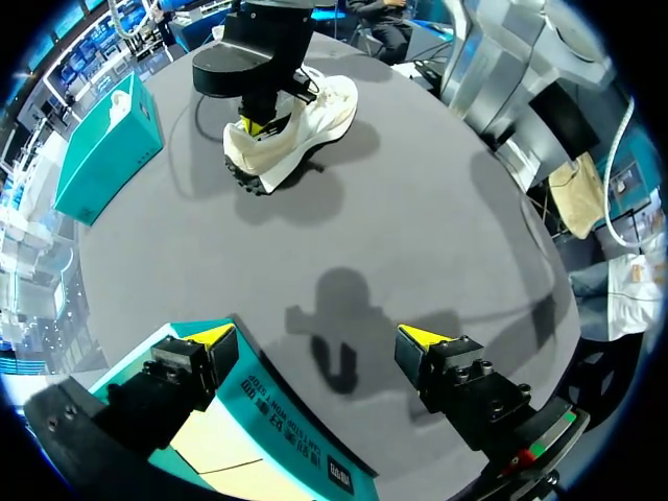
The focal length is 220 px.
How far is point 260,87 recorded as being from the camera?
0.141m

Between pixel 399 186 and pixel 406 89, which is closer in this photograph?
pixel 399 186

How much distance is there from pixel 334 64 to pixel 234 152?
1.401 feet

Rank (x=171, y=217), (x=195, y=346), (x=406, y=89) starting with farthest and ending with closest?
1. (x=406, y=89)
2. (x=171, y=217)
3. (x=195, y=346)

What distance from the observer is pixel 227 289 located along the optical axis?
0.956 ft

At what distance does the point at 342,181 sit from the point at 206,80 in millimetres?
252

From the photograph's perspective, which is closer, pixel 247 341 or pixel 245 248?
pixel 247 341

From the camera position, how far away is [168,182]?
335 mm

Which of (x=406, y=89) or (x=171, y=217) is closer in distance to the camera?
(x=171, y=217)

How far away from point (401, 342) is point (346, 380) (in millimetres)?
211

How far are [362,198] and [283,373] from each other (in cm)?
27.9

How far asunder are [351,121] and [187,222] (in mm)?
337

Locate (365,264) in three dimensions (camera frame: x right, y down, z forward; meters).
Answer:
(0.053, 0.020, 0.304)

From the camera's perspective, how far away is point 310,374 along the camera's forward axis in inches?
10.46

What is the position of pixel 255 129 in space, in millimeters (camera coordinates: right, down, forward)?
(-97, -162, 256)

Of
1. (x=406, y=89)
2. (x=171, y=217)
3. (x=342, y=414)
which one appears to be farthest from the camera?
(x=406, y=89)

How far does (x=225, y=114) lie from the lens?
37.6 centimetres

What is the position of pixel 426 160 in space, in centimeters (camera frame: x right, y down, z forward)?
(18.0, -16.3, 35.0)

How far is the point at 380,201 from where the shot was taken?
1.073 ft

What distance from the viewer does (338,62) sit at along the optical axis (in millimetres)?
430

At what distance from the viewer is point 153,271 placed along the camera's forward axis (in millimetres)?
293

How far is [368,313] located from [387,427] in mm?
190

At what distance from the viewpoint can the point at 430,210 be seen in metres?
0.326
